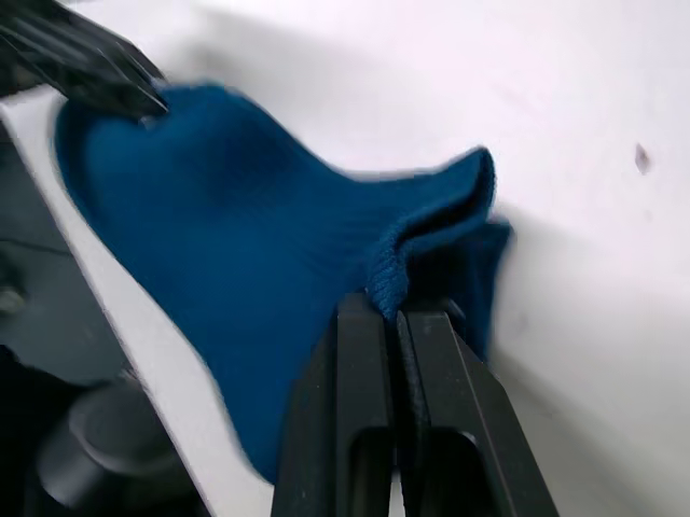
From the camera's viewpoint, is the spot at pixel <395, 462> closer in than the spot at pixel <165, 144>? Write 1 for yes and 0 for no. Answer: 1
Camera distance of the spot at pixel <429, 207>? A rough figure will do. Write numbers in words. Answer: one hundred six millimetres
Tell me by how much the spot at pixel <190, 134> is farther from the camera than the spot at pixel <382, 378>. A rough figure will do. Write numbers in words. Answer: ninety-eight millimetres
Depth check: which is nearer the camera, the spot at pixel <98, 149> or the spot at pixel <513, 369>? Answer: the spot at pixel <513, 369>
